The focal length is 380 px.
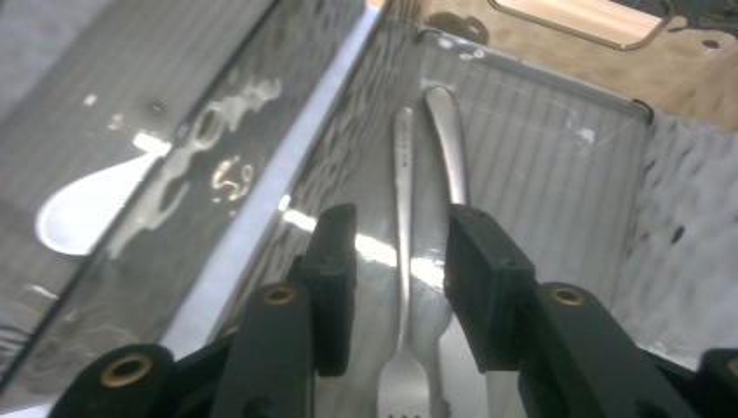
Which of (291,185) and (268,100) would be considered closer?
(291,185)

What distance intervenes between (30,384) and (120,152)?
0.429 ft

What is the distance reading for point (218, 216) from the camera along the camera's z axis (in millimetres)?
181

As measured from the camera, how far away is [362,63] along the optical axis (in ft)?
0.468

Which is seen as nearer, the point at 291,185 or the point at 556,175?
the point at 291,185

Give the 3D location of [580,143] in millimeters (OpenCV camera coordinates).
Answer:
(122, -38, 217)

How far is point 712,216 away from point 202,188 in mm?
208

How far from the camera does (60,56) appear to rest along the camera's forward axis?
0.742ft

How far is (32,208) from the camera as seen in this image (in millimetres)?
199

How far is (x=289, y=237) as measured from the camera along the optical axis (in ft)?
0.449

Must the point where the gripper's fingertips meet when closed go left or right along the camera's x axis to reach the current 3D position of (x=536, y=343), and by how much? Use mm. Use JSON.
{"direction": "right", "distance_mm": 21}

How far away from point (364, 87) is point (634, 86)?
0.164 meters

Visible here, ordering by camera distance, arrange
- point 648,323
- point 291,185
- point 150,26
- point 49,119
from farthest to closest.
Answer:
point 150,26
point 49,119
point 648,323
point 291,185

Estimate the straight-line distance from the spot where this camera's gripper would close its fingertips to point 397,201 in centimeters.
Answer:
9.3

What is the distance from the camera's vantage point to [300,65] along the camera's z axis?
19.2 cm

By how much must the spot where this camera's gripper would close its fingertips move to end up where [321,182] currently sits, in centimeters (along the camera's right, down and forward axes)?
(-2.8, -1.7, 3.9)

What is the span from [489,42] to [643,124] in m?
0.102

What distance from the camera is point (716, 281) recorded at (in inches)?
5.43

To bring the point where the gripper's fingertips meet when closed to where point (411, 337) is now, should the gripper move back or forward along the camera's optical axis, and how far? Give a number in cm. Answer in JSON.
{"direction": "forward", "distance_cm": 7.1}

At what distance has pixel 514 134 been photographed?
0.219 metres

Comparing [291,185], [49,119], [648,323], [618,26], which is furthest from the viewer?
[49,119]

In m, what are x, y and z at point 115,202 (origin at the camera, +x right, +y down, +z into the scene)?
(-0.124, -0.003, 0.185)

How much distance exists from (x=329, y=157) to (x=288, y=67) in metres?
0.061

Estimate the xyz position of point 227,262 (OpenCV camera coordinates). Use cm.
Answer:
(-7.2, 2.7, 19.4)

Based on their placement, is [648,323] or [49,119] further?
[49,119]

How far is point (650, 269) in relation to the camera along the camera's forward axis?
174 millimetres

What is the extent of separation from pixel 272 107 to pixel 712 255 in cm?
19.5
